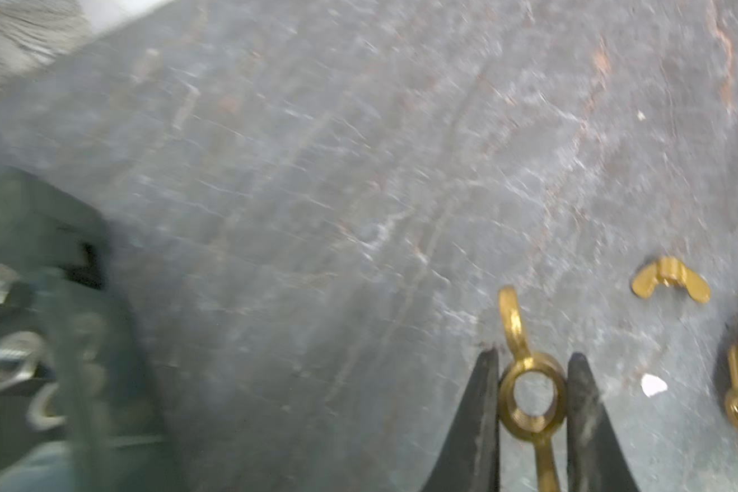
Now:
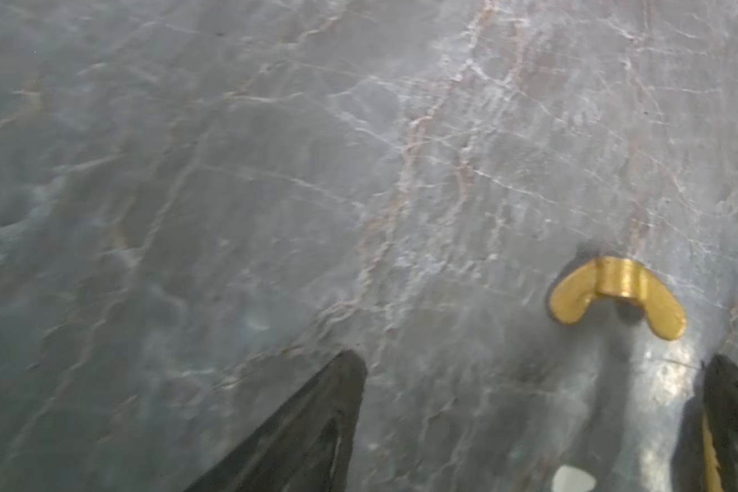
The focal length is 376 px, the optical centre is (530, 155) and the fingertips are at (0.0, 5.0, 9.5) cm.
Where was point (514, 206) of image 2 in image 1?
[606, 235]
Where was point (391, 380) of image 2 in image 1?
[550, 323]
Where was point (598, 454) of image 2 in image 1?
[667, 370]
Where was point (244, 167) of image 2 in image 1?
[469, 215]
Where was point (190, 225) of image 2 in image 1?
[448, 243]
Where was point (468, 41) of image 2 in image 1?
[573, 148]
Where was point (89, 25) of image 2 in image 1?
[395, 150]
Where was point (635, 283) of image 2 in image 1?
[679, 270]
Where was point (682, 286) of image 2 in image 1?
[709, 280]
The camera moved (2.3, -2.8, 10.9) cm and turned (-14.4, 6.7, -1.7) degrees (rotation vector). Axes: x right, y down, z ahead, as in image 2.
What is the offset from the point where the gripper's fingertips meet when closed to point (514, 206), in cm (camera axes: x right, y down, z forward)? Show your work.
In image 1: (606, 235)
Lens distortion: small
Corrected for the turn = (606, 235) rotated by (14.4, -6.7, 1.7) degrees = (559, 140)
Disparity in y = 140 - 206 = -66 px
Pixels from centre = 140 - 155 = -15 px
Depth = (focal length × move down - pixels from centre × move ahead) / disparity = (376 × (-2.8) - (-15) × 10.9) / (-66) = (-1052.8 - (-163.5)) / (-66) = -889.3 / (-66) = 13.5 cm
Right of the camera = (x - centre x) × depth / focal length = (514 - 530) × 13.5 / 376 = -0.6 cm
Down from the camera = (y - centre y) × depth / focal length = (206 - 155) × 13.5 / 376 = 1.8 cm
Offset = (right, down, depth) - fingertips = (-0.6, 1.8, 13.5) - (0.0, 5.0, 9.5) = (-0.6, -3.2, 4.0) cm
Between the fingers? no
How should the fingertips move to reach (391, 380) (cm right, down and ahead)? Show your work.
In image 1: (550, 323)
Lens distortion: small
Corrected for the turn = (550, 323) rotated by (14.4, -6.7, 1.7) degrees = (503, 219)
Disparity in y = 219 - 380 = -161 px
Pixels from centre = 219 - 155 = 64 px
Depth = (focal length × move down - pixels from centre × move ahead) / disparity = (376 × (-2.8) - 64 × 10.9) / (-161) = (-1052.8 - 697.6) / (-161) = -1750.4 / (-161) = 10.9 cm
Right of the camera ≈ -4.1 cm
Down from the camera ≈ 6.2 cm
Offset = (right, down, depth) - fingertips = (-4.1, 6.2, 10.9) - (0.0, 5.0, 9.5) = (-4.1, 1.2, 1.4) cm
Between the fingers? maybe
